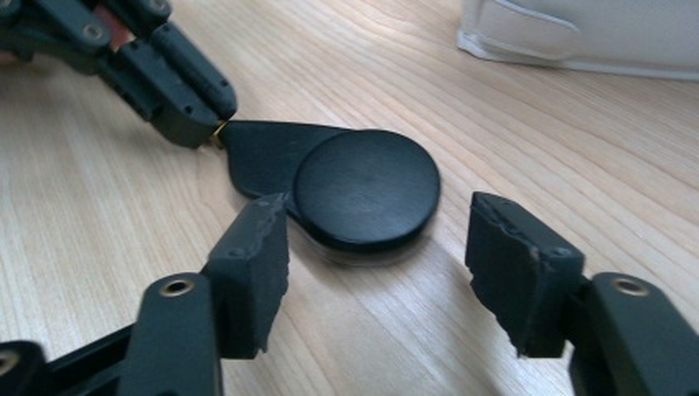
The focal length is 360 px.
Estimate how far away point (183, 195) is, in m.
0.138
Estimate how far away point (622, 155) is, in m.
0.136
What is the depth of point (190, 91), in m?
0.138
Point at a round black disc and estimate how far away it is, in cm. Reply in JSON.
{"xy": [365, 190], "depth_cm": 10.0}
